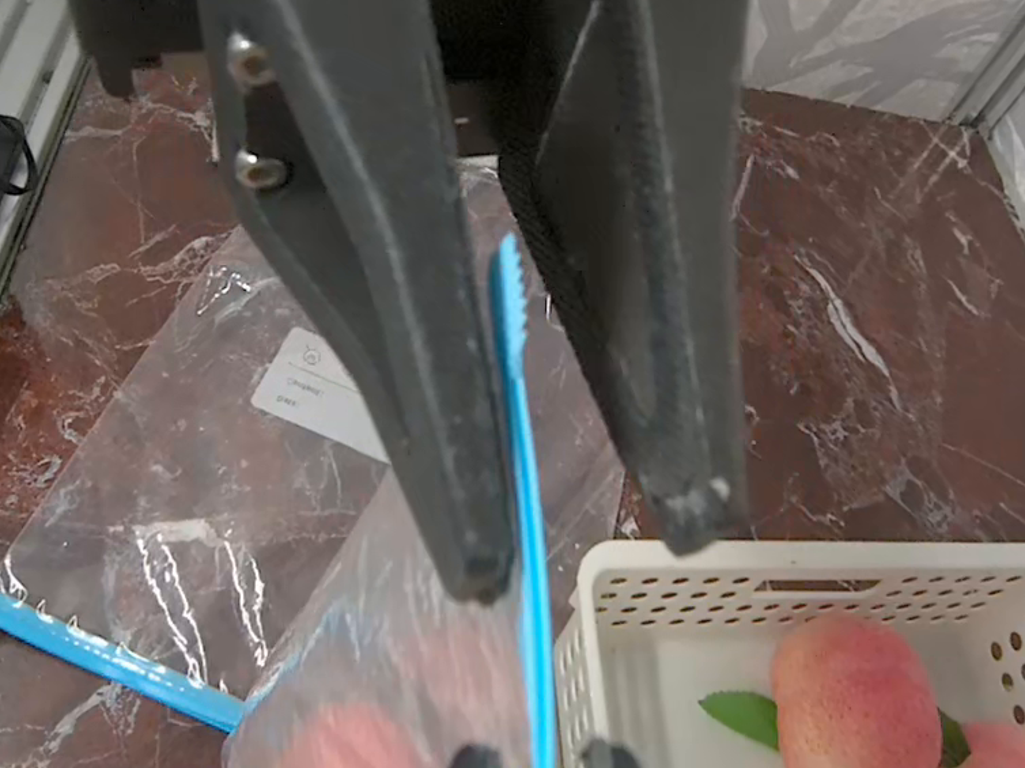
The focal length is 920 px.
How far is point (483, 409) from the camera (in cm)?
9.0
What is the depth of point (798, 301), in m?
0.628
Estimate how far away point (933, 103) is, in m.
0.843
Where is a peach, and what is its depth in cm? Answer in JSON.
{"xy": [859, 733], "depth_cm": 39.3}
